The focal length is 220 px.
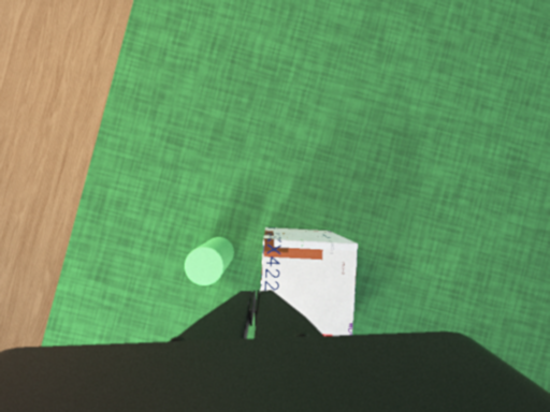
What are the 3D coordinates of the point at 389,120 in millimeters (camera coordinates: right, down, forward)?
(153, -114, 292)

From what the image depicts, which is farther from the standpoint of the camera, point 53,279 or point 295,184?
point 53,279

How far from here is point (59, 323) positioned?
0.932 ft

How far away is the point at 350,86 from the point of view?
291 millimetres

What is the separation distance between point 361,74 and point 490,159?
0.210 m

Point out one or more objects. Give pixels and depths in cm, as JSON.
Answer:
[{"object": "box", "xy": [313, 275], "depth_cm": 19.6}, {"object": "cylinder", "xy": [208, 261], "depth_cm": 22.3}]

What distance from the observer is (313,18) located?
28.8cm

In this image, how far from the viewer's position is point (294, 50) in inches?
11.35

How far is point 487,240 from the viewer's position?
0.297 m

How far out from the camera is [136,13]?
283 mm

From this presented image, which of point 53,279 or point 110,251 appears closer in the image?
point 110,251

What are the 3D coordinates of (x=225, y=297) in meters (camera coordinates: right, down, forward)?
(-0.066, 0.122, 0.289)

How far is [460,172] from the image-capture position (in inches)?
11.63

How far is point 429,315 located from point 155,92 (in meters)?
0.471

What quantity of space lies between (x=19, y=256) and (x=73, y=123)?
2.056 ft

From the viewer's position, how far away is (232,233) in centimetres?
28.9

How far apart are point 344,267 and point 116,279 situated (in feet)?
0.940
